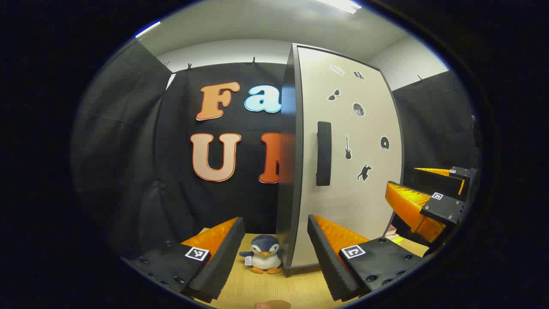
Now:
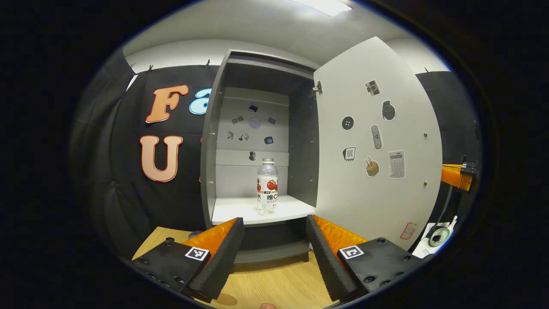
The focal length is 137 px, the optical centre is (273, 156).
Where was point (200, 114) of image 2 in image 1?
[258, 111]
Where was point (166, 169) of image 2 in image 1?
[221, 168]
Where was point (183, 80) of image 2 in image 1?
[231, 77]
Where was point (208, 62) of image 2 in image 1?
[254, 60]
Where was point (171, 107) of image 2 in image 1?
[224, 104]
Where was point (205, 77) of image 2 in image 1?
[256, 73]
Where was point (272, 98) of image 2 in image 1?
hidden
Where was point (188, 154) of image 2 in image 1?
[247, 152]
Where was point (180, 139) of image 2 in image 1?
[238, 136]
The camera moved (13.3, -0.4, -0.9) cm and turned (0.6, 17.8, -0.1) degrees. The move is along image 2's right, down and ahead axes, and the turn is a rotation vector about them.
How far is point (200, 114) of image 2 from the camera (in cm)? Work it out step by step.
Match in image 1: (258, 111)
Lens distortion: too large to triangulate
Depth by eye ~ 77.3 cm
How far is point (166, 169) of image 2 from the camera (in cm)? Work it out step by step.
Match in image 1: (221, 168)
Lens distortion: too large to triangulate
Depth by eye ~ 66.0 cm
